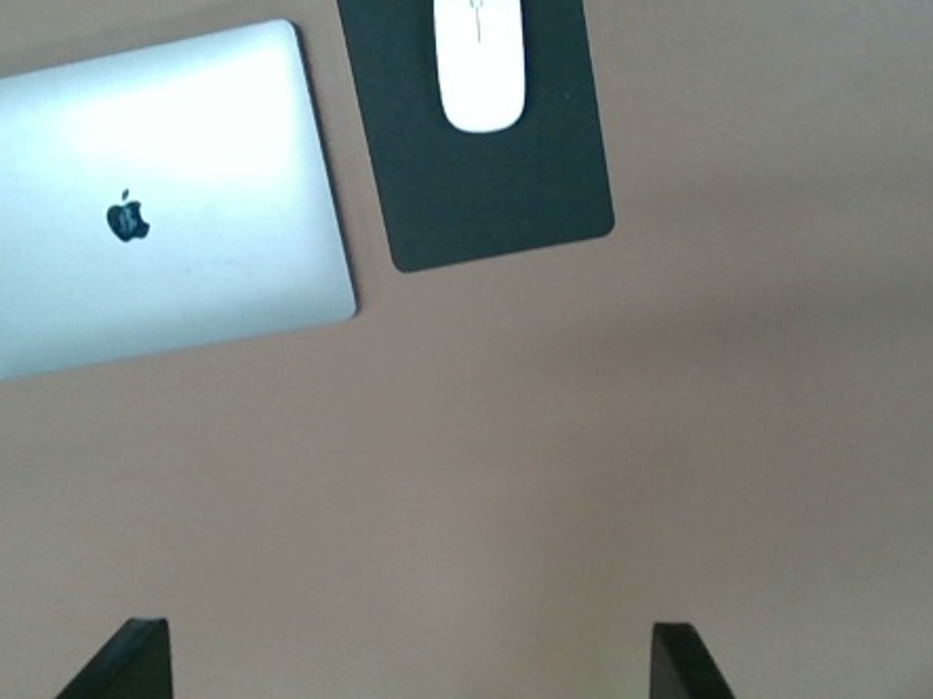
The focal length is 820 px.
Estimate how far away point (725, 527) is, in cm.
65.6
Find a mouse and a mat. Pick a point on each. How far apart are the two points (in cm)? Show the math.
Mouse: at (479, 43), depth ≈ 54.0 cm
Mat: at (498, 182), depth ≈ 58.6 cm
Gap in the image plane ≈ 8.4 cm
Depth gap = 58.6 - 54.0 = 4.6 cm
Total distance = √(gap in the image plane² + depth gap²) = √(8.4² + 4.6²) = 9.6 cm
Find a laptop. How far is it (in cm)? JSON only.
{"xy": [129, 201], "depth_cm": 58.9}
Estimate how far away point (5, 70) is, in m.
0.57
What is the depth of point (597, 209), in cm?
58.9
